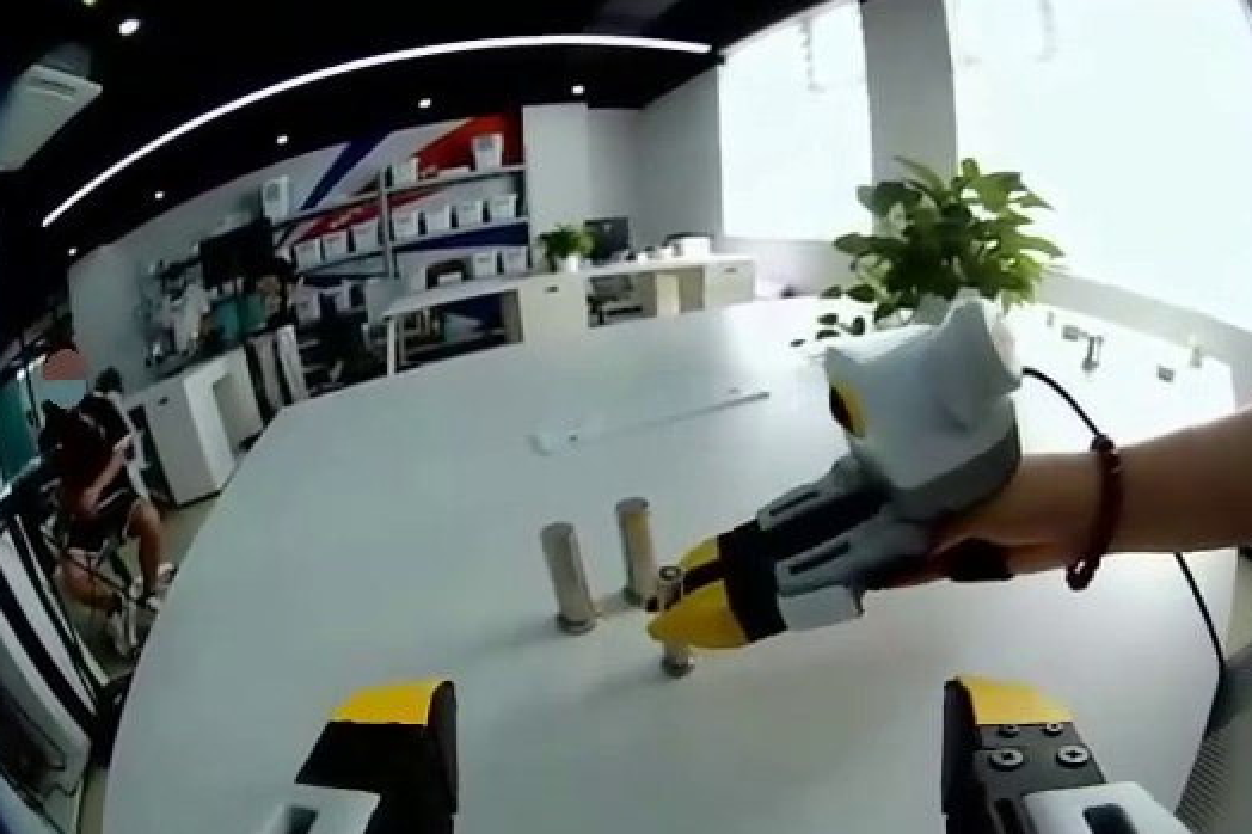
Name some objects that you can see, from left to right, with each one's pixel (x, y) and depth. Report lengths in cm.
- white storage bin: [438, 218], 415.9 cm
- white storage bin: [488, 149], 420.1 cm
- white cabinet: [538, 309], 272.9 cm
- green potted plant: [565, 247], 310.7 cm
- green potted plant: [935, 240], 69.3 cm
- dark bead bracelet: [1105, 526], 16.2 cm

